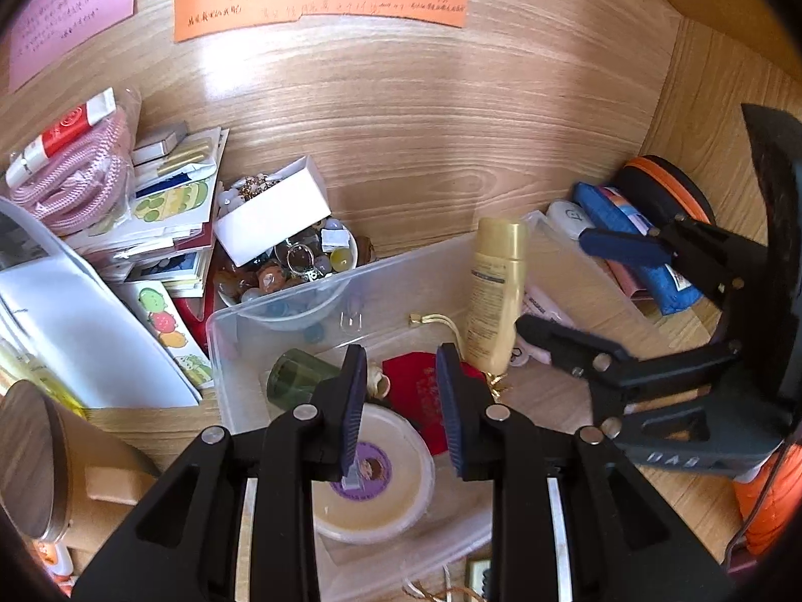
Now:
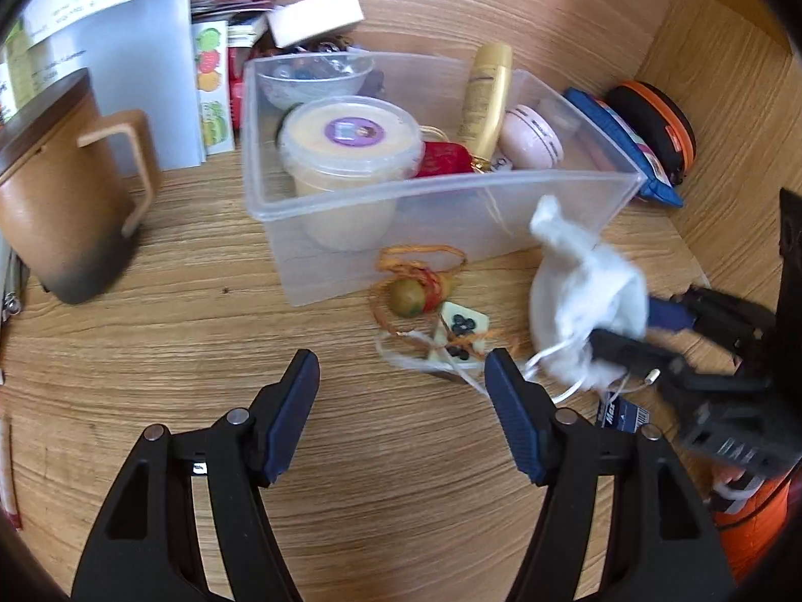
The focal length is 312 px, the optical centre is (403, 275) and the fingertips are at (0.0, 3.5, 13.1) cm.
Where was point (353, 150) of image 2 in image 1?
[362, 506]
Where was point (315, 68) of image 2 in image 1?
[287, 296]
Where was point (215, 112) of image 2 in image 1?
[194, 362]
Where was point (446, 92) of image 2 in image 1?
[448, 276]
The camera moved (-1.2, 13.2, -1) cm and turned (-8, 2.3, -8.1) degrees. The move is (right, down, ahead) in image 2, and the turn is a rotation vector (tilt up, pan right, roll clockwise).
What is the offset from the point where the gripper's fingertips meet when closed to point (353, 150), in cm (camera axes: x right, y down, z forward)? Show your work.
Same point in image 1: (362, 506)
Lens distortion: too large to triangulate
Estimated depth ≈ 12.6 cm
Right of the camera ≈ -2.1 cm
Down from the camera ≈ -5.4 cm
Offset = (right, down, depth) - fingertips = (-2.1, -5.4, 12.6) - (0.0, 3.5, 13.1) = (-2.1, -8.9, -0.5) cm
Would the fingertips close on that exact spot? no
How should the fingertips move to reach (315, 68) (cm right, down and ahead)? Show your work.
Same point in image 1: (287, 296)
Lens distortion: too large to triangulate
Estimated depth ≈ 18.3 cm
Right of the camera ≈ -6.3 cm
Down from the camera ≈ -15.0 cm
Offset = (right, down, depth) - fingertips = (-6.3, -15.0, 18.3) - (0.0, 3.5, 13.1) = (-6.3, -18.5, 5.2) cm
Would the fingertips close on that exact spot? no
